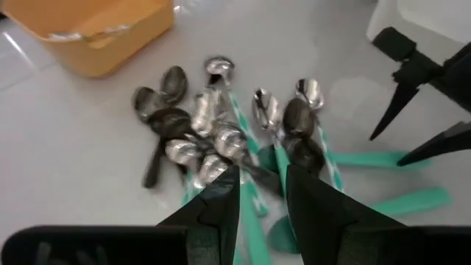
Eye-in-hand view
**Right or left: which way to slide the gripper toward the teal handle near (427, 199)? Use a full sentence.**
To line up with the teal handle near (427, 199), the gripper must shift right.

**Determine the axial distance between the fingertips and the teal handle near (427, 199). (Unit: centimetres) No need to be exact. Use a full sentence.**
The gripper's remaining advance to be level with the teal handle near (427, 199) is 12 centimetres.

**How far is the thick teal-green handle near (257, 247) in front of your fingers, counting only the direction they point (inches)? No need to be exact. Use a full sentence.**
The along-axis distance from the fingertips to the thick teal-green handle near (257, 247) works out to 3 inches.

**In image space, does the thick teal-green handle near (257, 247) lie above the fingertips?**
No.

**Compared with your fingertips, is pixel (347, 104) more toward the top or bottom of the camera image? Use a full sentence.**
Pixel (347, 104) is nearer the top of the camera image than the fingertips.

